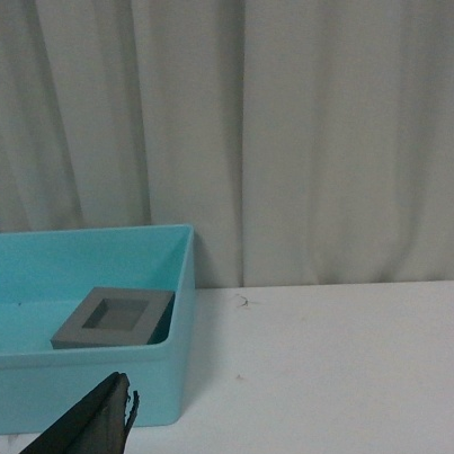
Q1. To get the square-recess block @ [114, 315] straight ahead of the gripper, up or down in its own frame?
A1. down

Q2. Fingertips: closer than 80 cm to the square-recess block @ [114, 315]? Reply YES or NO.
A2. YES

